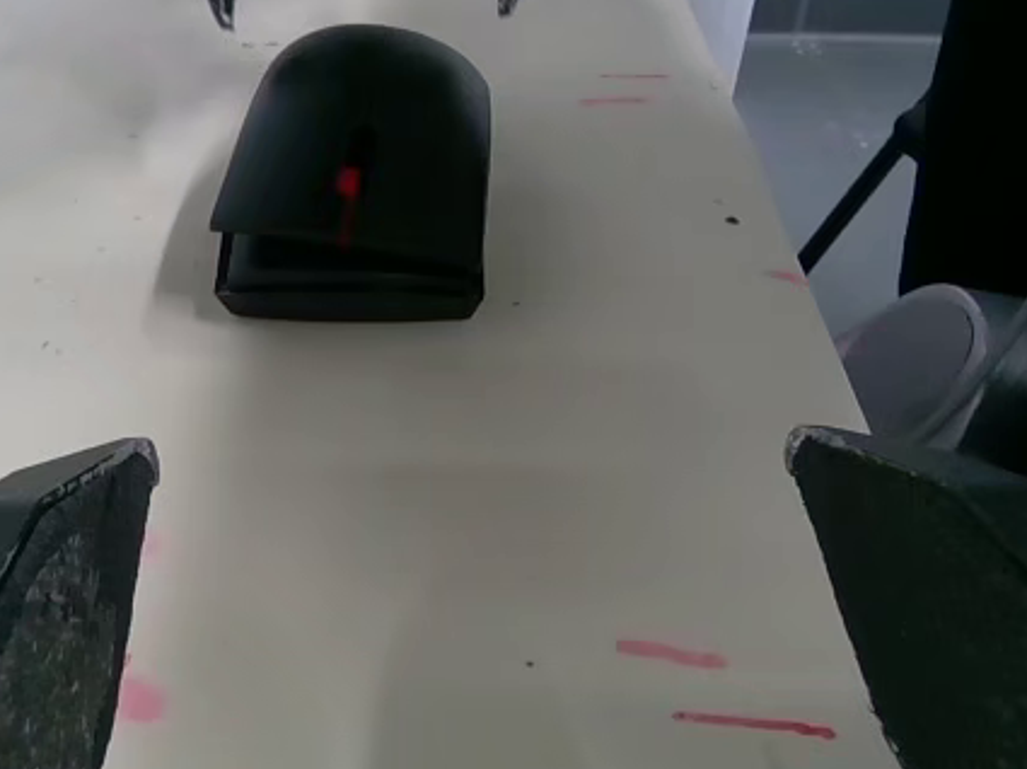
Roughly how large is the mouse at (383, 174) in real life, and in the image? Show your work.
Real span ≈ 6.1 cm
Edges: (228, 168), (488, 179)
Span in the image = sqrt((488 - 228)^2 + (179 - 168)^2) = 260 px
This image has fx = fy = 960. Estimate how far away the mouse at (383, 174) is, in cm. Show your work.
Distance from the camera = focal length * real span / span in the image = 960 * 6.1 / 260 = 22.5 cm
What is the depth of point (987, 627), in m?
0.070
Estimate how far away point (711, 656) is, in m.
0.153
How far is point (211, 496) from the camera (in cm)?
18.3
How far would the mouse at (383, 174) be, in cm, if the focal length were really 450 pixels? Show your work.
Distance from the camera = focal length * real span / span in the image = 450 * 6.1 / 260 = 10.6 cm
